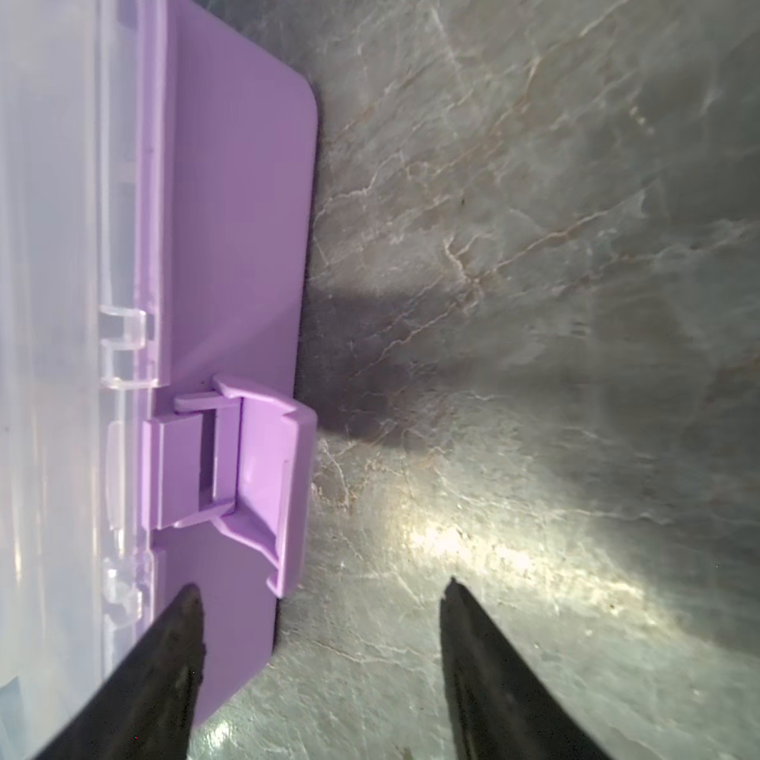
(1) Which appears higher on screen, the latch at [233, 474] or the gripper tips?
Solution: The latch at [233, 474].
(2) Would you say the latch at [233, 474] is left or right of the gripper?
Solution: Left.
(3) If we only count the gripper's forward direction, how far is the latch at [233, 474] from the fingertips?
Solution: 3.7 cm.
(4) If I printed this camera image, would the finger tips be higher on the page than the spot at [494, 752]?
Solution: Yes.
